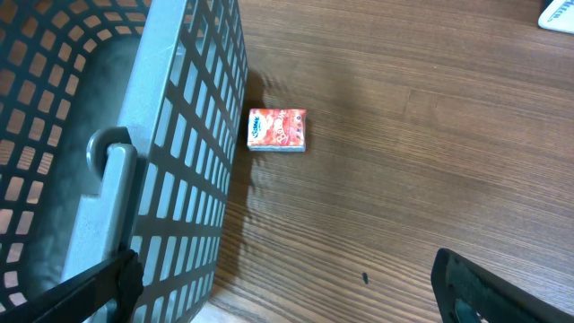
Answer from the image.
Gripper needs to go left or right to reach the grey plastic lattice basket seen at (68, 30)? Answer in a sentence.
Answer: Aligning the TCP with the grey plastic lattice basket requires a shift to the left.
Estimate how much forward motion is left before the fingertips come level with the grey plastic lattice basket. Answer in a sentence.
Answer: For the fingertips to be even with the grey plastic lattice basket, the arm must advance 13.1 in.
